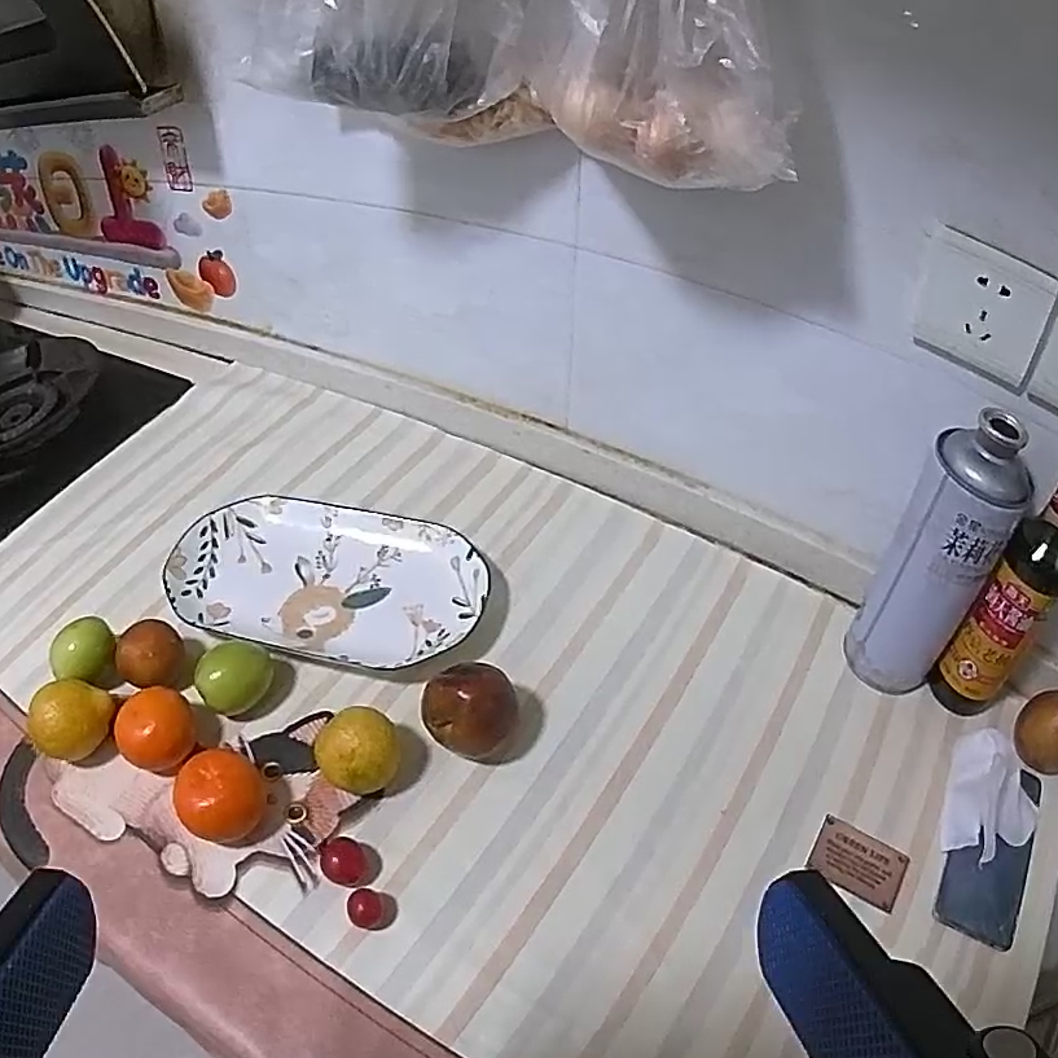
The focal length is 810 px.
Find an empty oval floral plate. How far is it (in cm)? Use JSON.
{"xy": [333, 582], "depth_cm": 67.4}
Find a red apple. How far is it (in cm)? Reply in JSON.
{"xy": [469, 709], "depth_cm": 53.3}
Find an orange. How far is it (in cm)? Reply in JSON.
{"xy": [220, 793], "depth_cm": 51.4}
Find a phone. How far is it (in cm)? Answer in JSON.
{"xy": [982, 887], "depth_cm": 46.5}
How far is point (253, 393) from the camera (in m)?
0.867
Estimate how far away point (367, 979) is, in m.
0.478
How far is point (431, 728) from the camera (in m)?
0.555
